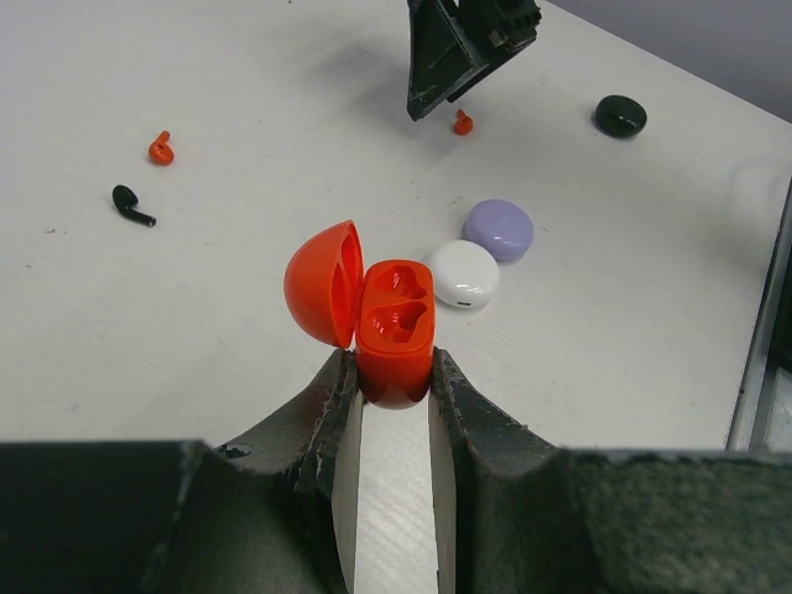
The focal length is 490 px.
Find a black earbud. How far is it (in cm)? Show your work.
Pixel: (125, 198)
Edges: (114, 188), (145, 225)
Size in the image = √((145 - 114)² + (225 - 188)²) = 48 px
Real size ≈ 3.0 cm
Distance = focal length × real size / size in the image = 490 × 3.0 / 48 = 30.6 cm
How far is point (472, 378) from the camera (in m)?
0.29
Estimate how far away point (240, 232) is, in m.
0.32
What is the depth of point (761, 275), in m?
0.39
